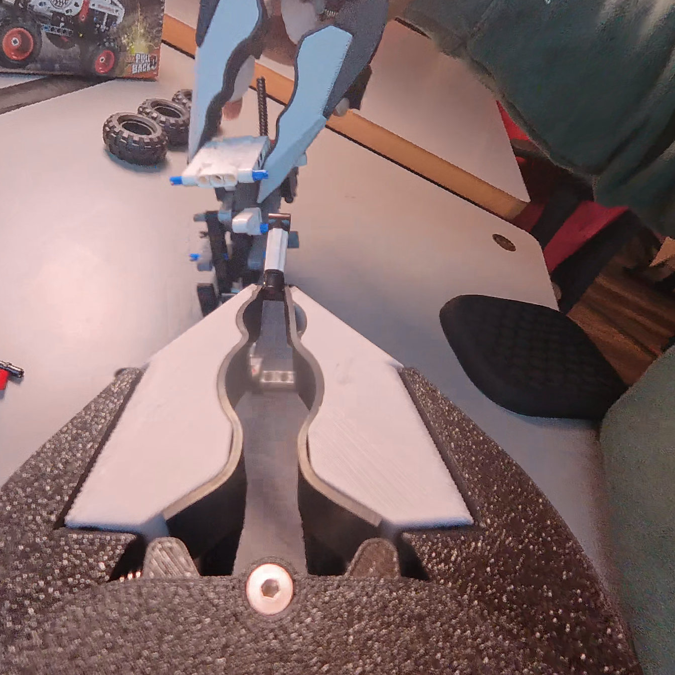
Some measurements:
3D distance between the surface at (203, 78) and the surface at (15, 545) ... 0.251 metres.
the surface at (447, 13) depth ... 0.294 metres.
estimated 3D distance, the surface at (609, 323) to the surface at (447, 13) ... 2.428 metres.
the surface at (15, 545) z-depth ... 0.054 metres.
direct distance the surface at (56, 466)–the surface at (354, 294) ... 0.309 metres.
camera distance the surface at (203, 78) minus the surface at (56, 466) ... 0.158 metres.
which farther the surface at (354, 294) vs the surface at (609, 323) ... The surface at (609, 323).
